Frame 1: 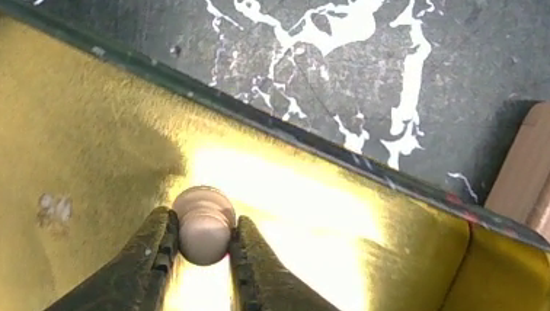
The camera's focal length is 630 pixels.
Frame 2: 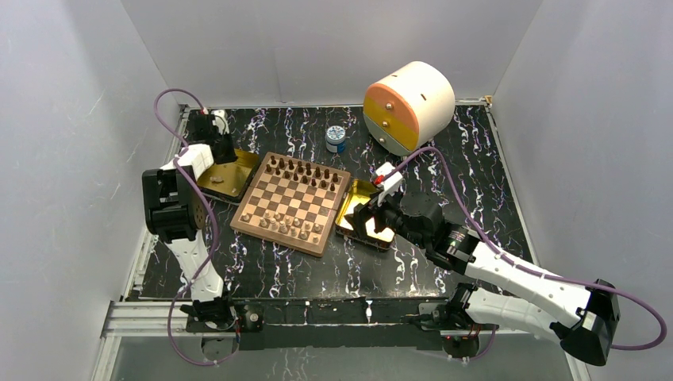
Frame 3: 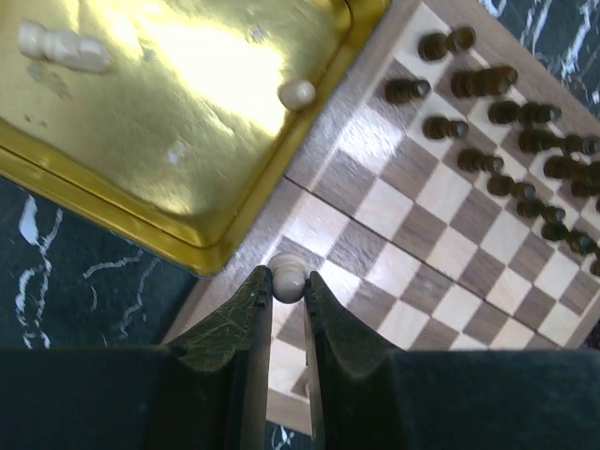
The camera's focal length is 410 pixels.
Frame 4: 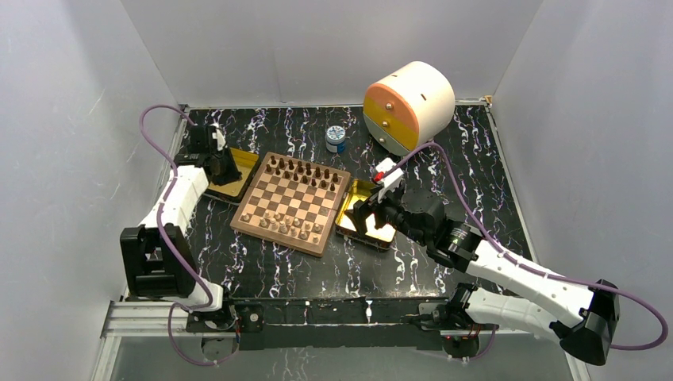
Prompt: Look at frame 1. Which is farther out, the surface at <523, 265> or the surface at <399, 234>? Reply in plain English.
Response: That's the surface at <399, 234>.

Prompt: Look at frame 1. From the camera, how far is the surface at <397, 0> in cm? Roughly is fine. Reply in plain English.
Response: Approximately 19 cm.

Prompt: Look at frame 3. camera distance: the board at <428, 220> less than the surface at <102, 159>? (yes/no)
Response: No

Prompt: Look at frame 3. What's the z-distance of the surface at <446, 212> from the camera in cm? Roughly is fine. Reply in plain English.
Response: The camera is 26 cm from the surface at <446, 212>.

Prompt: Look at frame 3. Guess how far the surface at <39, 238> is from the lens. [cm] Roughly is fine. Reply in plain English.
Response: It's about 22 cm away.

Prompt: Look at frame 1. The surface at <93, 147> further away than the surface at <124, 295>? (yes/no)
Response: Yes

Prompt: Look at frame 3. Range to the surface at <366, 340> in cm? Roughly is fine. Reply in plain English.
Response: Somewhere near 8 cm.

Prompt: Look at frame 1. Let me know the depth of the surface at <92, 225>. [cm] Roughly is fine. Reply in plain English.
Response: It's roughly 17 cm from the lens.

